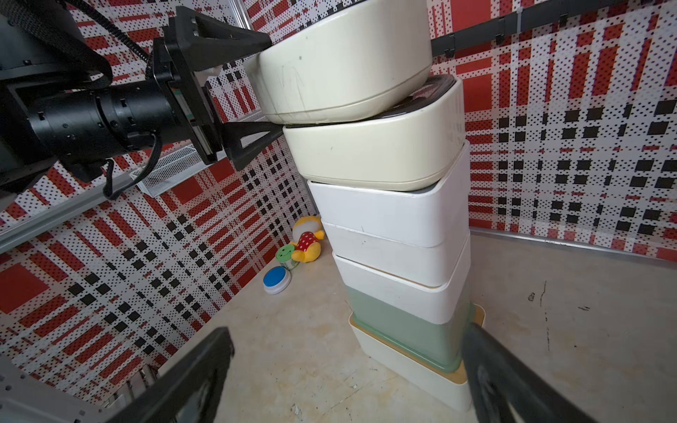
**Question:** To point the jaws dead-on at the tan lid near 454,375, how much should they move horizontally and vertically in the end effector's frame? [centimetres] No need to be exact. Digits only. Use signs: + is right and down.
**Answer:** [16, 26]

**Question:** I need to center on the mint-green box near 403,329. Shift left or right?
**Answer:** right

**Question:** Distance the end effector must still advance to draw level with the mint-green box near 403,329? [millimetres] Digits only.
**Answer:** 180

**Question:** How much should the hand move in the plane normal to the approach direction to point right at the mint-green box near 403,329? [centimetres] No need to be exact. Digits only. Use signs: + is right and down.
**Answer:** [9, 22]

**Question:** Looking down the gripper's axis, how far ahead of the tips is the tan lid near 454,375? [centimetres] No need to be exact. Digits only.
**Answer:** 14

